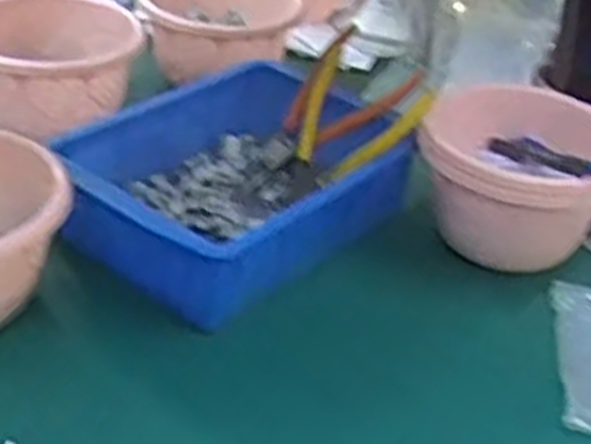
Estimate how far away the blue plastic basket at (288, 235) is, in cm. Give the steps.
Edges: (157, 300), (410, 136)
True size ≈ 22.4 cm
Size in pixels = √((410 − 157)² + (300 − 136)²) = 302 px
Focal length ≈ 1000 px
Distance = focal length × true size / size in pixels = 1000 × 22.4 / 302 = 74.2 cm
